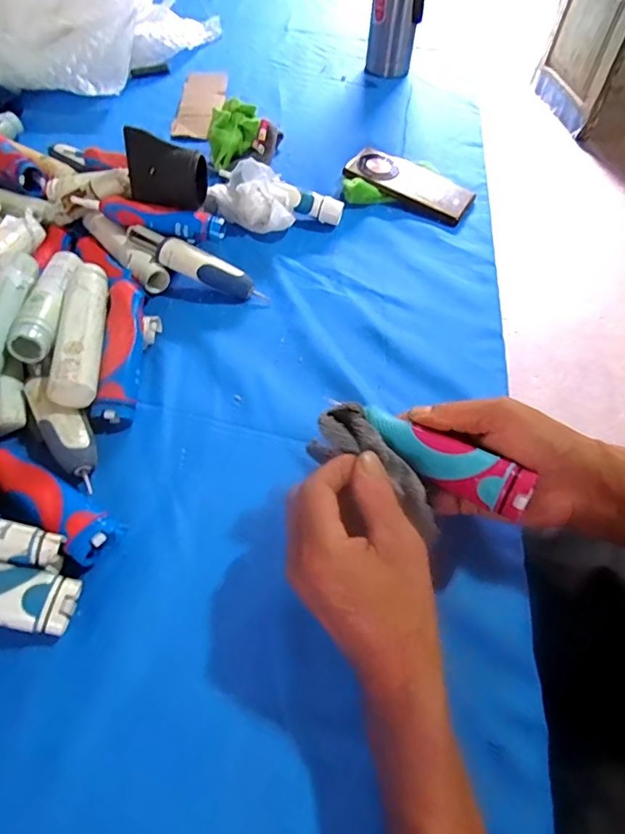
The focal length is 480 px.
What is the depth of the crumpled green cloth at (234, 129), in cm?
64.8
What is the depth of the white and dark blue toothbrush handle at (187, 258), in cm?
49.5
